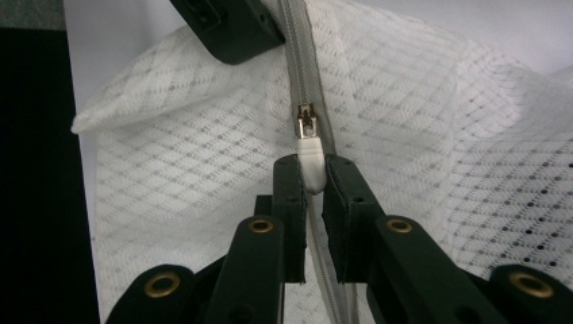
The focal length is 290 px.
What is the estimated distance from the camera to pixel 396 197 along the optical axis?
0.129 m

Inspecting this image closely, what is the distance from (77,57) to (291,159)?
0.116 metres

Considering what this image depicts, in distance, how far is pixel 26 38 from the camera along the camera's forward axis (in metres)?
0.193

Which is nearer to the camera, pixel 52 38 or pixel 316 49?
pixel 316 49

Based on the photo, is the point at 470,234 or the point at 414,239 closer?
the point at 414,239

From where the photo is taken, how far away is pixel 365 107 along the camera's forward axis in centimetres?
12.3

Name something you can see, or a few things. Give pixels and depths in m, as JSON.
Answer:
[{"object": "zipper", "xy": [297, 54], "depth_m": 0.095}]

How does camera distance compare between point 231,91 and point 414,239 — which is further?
point 231,91

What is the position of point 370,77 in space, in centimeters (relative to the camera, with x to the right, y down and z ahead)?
(3.6, -3.5, 12.3)

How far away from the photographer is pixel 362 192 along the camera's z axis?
0.075 meters

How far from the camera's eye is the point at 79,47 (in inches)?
5.31

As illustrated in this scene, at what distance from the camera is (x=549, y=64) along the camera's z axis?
24.2cm

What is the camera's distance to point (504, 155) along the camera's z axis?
0.433ft

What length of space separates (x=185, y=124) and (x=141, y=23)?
64mm

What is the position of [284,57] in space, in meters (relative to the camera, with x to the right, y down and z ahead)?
(0.000, -0.036, 0.101)

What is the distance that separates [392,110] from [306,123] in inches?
2.02

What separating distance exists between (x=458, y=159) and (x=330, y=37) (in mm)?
86

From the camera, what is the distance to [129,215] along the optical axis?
119 millimetres
